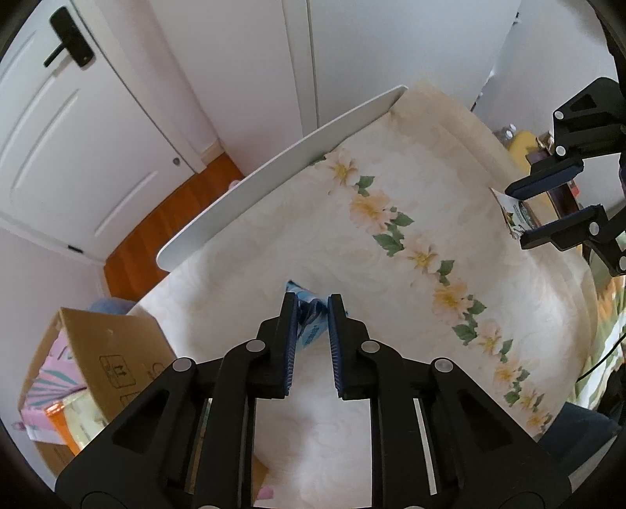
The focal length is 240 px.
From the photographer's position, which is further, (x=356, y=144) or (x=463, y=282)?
(x=356, y=144)

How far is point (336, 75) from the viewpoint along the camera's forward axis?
17.4cm

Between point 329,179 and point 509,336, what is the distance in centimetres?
21.1

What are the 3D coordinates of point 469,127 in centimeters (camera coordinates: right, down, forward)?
(12.7, -9.1, 14.9)

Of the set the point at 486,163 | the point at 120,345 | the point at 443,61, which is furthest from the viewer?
the point at 443,61

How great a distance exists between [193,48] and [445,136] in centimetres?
45.6

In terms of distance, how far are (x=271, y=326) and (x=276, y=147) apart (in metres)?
0.292

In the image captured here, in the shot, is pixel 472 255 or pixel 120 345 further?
pixel 472 255

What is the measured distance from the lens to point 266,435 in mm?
138

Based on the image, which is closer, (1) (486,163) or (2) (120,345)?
(2) (120,345)

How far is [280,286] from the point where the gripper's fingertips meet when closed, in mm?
49

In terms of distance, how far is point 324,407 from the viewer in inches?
5.68

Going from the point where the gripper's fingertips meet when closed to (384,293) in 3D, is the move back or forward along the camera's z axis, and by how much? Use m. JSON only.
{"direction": "forward", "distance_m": 0.037}

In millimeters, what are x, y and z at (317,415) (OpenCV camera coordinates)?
(3, 128, 142)

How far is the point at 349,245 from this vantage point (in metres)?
0.179

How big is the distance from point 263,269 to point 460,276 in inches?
6.12

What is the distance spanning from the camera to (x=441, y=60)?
0.816ft

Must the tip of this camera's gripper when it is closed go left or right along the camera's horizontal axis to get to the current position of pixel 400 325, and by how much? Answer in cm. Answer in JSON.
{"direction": "right", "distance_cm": 6.4}

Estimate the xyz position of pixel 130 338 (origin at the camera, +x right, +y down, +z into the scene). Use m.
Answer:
(-0.128, 0.069, 0.122)

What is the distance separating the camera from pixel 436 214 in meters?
0.181

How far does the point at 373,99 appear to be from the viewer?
18.0cm

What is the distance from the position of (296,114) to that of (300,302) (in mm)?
162

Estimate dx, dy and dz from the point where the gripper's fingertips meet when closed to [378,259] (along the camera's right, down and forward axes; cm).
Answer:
(4.9, -2.0, 4.4)

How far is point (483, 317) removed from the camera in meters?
0.153

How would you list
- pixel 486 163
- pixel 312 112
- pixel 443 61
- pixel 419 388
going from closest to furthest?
pixel 419 388, pixel 486 163, pixel 312 112, pixel 443 61

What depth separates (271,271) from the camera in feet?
0.582

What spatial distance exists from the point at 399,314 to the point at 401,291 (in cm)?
1.7
